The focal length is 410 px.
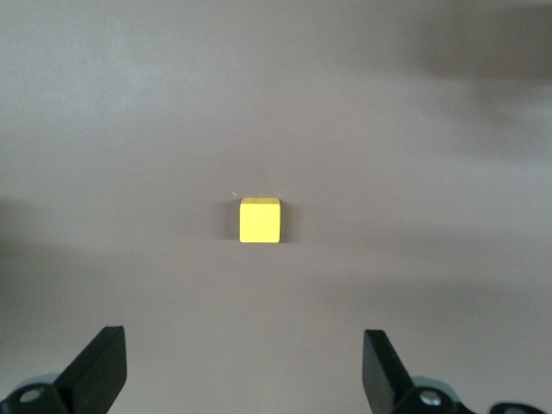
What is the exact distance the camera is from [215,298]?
1.898ft

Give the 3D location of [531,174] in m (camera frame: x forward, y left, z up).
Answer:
(0.538, -0.342, 0.044)

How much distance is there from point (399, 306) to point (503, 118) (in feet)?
0.95

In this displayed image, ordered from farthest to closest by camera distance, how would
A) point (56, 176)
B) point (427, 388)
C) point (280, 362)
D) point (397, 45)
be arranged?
point (280, 362) > point (56, 176) > point (397, 45) > point (427, 388)

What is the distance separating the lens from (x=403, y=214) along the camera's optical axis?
55.1cm

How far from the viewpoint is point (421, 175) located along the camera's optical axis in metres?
0.54

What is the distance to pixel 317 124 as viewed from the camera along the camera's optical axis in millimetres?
531

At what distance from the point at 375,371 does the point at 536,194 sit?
20.63 inches

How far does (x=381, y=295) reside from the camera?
0.57 metres

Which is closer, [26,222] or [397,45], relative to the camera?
[397,45]

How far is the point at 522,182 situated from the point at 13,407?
59.6cm

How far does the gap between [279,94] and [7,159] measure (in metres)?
0.38

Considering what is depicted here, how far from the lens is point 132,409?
2.012 feet

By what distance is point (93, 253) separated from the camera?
0.57 metres

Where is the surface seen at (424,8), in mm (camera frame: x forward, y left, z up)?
(502, -188, 251)

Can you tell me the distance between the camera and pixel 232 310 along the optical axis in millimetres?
582

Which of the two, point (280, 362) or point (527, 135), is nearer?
point (527, 135)
